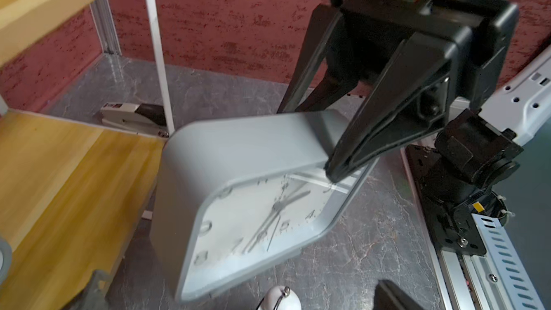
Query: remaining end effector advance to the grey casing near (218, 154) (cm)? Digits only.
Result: 5
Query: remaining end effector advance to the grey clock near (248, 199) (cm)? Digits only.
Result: 7
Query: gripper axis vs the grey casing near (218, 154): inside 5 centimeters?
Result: yes
